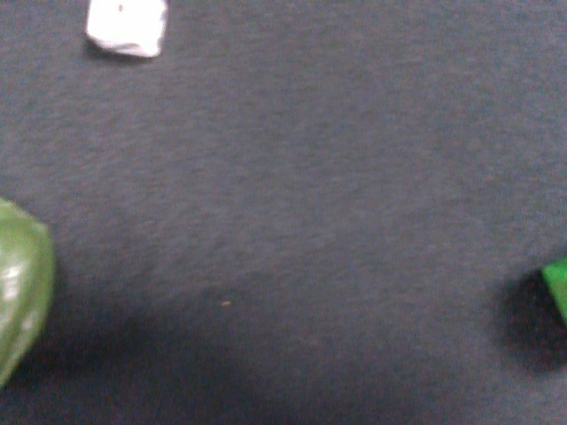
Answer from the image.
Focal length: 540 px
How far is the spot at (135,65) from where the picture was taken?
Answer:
Around 6.6 inches.
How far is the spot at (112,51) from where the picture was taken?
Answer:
Around 6.5 inches.
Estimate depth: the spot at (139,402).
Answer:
Around 6.6 inches.
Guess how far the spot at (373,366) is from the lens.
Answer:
Around 6.6 inches.
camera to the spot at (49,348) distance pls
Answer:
Around 6.6 inches.
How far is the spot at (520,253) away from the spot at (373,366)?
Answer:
Around 2.2 inches.
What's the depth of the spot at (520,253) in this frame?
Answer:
Around 6.6 inches.
